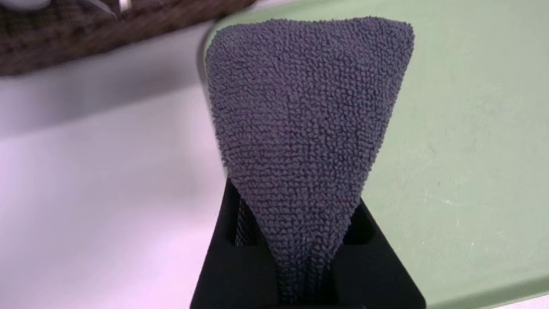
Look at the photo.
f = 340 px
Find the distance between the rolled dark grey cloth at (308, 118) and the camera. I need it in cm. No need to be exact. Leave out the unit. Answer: 9
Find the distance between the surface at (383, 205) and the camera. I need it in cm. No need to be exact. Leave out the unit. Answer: 28
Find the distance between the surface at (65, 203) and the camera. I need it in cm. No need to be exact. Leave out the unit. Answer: 27
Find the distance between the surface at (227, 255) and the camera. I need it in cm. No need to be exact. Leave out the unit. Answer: 8
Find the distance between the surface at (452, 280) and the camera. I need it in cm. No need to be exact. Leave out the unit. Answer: 27
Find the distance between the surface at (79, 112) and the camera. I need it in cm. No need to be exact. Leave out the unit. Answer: 28
